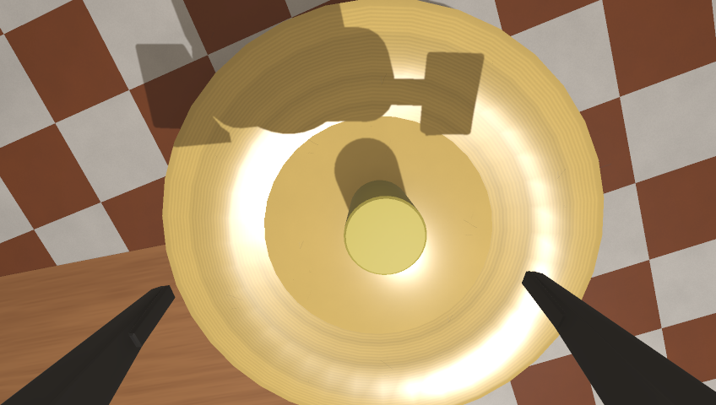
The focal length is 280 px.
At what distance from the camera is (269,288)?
197 millimetres

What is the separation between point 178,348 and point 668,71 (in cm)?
38.0

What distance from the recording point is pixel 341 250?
19.2 centimetres

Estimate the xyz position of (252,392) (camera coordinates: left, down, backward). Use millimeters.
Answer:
(84, 153, -224)

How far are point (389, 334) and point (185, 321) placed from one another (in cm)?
15.4

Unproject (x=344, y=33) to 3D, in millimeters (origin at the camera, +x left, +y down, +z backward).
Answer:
(7, -91, -150)

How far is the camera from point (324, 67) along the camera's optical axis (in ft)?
0.520

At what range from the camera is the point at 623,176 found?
18.1 centimetres

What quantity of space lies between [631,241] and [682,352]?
0.101 meters

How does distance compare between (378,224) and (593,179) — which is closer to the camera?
(378,224)

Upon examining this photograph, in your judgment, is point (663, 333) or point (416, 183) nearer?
point (416, 183)

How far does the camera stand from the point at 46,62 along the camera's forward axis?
17.5 centimetres

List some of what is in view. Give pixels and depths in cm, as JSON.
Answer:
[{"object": "plate", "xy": [411, 132], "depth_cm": 17.4}, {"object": "cylinder", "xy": [383, 229], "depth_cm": 12.9}]

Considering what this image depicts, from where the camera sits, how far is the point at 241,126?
0.166 m

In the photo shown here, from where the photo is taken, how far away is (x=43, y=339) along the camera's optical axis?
0.219 m

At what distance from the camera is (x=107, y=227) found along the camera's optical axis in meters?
0.198

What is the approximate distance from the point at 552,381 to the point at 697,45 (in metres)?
0.241

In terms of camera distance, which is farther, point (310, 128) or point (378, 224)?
point (310, 128)
